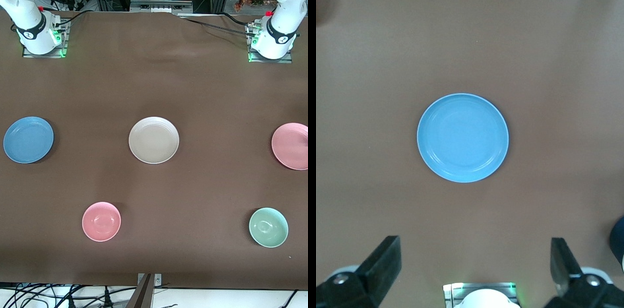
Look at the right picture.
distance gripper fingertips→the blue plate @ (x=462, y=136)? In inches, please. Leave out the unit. 16.5
